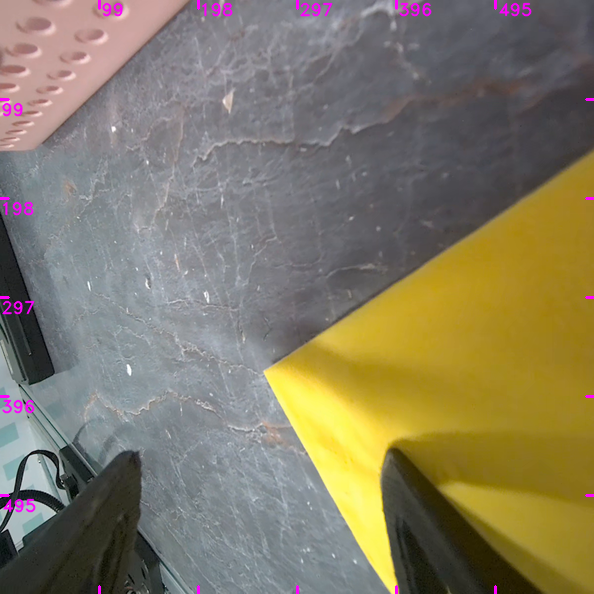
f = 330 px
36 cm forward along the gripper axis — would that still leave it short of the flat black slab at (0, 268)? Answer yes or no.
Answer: no
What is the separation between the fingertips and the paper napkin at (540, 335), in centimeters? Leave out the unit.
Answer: 7.5
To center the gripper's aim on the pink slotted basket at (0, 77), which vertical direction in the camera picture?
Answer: up
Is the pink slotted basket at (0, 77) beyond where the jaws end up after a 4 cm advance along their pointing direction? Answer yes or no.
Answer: yes
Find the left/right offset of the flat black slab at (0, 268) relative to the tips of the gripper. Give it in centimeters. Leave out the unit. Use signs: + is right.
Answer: -25.8
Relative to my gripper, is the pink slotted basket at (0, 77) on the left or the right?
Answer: left
